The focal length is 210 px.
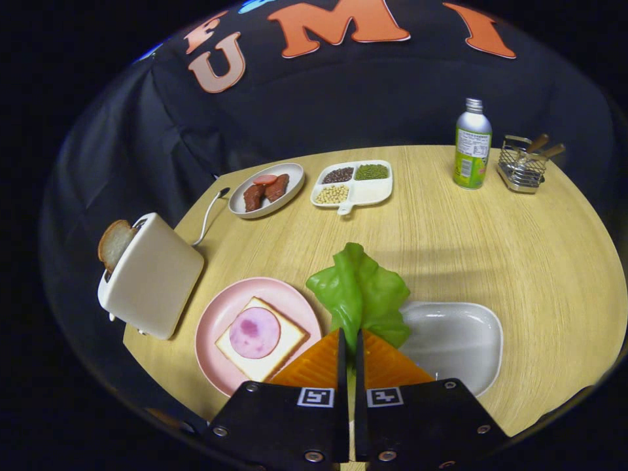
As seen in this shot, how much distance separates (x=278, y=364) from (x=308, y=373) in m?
0.15

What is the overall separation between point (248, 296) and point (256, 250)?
0.12 meters

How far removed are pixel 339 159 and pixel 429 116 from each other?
0.32 meters

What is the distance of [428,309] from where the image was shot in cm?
19.3

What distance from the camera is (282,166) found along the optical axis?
22.57 inches

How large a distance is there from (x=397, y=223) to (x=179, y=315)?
0.44 m

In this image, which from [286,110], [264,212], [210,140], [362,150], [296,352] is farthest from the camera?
[210,140]

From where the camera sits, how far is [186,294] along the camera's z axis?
0.34 m

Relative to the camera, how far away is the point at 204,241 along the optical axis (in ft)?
1.61

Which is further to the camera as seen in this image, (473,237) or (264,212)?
(264,212)

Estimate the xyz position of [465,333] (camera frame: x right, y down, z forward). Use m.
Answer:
(0.151, 0.118, 0.158)

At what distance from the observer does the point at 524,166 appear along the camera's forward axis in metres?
0.23

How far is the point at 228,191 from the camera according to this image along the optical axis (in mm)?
653

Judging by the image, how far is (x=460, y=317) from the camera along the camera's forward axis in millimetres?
171

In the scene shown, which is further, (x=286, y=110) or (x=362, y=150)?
(x=286, y=110)

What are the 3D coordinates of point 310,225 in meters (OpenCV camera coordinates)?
(-0.007, -0.021, 0.389)

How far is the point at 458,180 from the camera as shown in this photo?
1.051 feet

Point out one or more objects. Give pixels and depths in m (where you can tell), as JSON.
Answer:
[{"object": "white tray", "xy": [457, 340], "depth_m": 0.158}, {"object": "leafy greens", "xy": [359, 294], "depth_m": 0.141}, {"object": "pink plate", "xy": [215, 321], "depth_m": 0.278}, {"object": "toaster", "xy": [154, 275]}]
